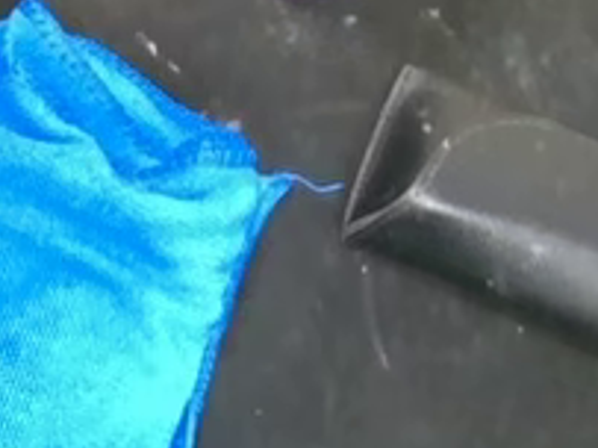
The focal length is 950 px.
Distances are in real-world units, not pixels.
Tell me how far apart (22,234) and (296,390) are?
98 millimetres

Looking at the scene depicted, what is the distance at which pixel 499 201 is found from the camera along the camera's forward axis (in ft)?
0.984

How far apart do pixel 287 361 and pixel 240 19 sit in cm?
11.4

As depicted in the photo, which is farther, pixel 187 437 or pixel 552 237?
pixel 552 237

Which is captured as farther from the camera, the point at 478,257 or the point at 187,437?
the point at 478,257

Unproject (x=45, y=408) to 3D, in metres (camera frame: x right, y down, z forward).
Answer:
(-0.062, 0.045, 0.228)

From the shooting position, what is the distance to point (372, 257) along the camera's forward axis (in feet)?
1.032

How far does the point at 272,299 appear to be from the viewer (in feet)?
0.964

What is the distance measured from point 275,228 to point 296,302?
0.95 inches

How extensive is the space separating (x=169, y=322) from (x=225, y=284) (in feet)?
0.068

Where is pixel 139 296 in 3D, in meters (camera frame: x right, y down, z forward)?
(-0.042, 0.019, 0.246)

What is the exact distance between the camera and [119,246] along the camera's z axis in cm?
24.5

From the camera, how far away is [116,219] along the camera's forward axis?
0.245 meters

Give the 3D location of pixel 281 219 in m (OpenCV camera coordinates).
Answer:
(-0.006, -0.001, 0.304)

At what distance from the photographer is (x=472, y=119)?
31.8cm

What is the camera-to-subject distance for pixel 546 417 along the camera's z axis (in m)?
0.327

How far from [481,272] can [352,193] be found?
1.95 inches

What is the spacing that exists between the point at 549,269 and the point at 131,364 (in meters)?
0.141

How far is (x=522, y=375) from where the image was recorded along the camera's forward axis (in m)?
0.327

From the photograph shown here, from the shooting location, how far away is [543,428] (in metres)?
0.325
